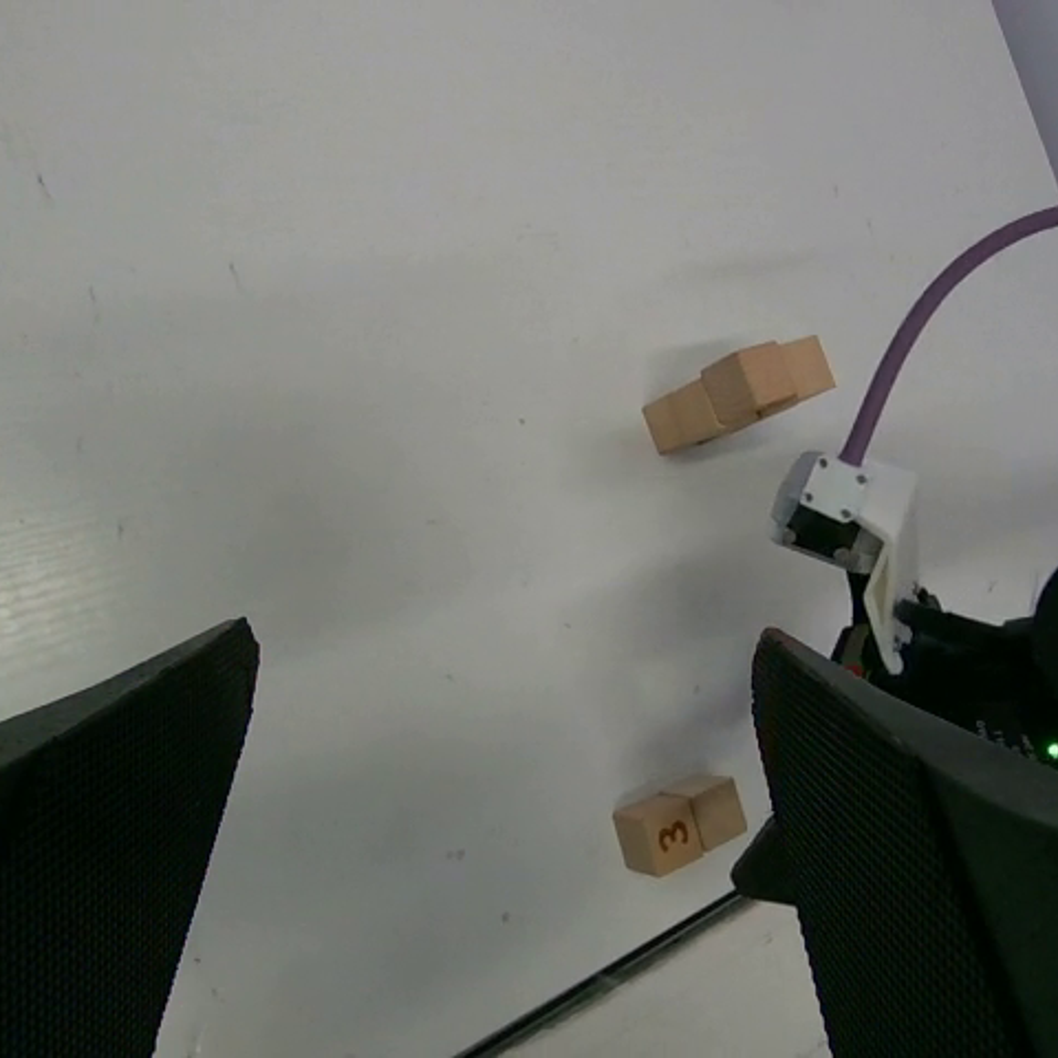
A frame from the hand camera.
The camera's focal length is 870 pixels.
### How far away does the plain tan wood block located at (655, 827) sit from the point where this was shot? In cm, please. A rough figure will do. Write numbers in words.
forty-three centimetres

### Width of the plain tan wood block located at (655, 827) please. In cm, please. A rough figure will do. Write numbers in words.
four centimetres

